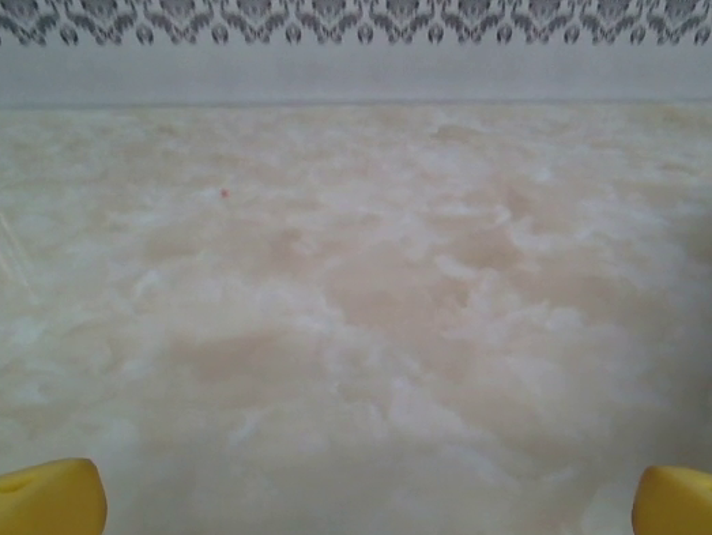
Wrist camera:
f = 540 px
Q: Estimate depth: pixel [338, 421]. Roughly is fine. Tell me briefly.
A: The z-distance from the camera to pixel [338, 421] is 21 cm.
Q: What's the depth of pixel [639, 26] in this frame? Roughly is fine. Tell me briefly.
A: Along the camera's viewing axis, pixel [639, 26] is 47 cm out.
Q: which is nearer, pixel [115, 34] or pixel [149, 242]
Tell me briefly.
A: Out of pixel [115, 34] and pixel [149, 242], closest to the camera is pixel [149, 242].
